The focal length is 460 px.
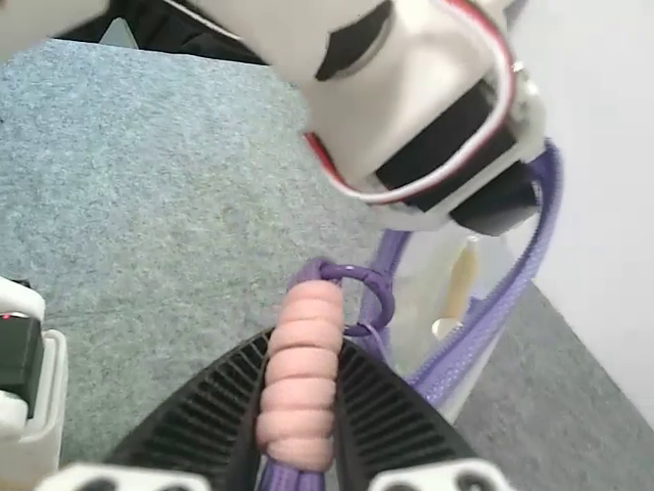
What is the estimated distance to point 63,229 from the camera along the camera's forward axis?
0.374 m

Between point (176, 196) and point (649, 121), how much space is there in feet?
1.447

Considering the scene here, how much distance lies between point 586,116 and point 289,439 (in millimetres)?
487

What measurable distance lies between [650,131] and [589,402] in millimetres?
257

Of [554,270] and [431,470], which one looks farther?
[554,270]

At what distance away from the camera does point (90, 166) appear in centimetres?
42.6

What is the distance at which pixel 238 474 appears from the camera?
8.5cm

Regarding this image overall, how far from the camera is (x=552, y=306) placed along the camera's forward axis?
0.515 metres

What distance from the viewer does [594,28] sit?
446 mm

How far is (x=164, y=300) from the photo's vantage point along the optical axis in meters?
0.363

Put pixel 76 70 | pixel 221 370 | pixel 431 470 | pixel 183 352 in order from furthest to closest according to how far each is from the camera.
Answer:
1. pixel 76 70
2. pixel 183 352
3. pixel 221 370
4. pixel 431 470

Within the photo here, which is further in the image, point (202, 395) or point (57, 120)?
point (57, 120)

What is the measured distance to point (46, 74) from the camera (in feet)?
1.607

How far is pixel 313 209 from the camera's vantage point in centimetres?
49.0

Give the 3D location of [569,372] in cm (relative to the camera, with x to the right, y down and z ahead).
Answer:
(24.3, 12.8, 45.5)

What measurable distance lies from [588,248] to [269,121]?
38.4 cm

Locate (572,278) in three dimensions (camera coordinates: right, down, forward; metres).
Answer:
(0.272, 0.040, 0.503)

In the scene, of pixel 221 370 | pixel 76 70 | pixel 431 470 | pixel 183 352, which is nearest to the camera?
pixel 431 470

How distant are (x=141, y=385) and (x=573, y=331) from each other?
1.465 feet

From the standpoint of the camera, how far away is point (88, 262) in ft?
1.189

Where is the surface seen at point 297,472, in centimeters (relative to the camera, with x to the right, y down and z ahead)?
(-0.5, 4.8, 9.7)

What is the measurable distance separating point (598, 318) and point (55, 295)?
1.677 feet

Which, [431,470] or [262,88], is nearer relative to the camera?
[431,470]
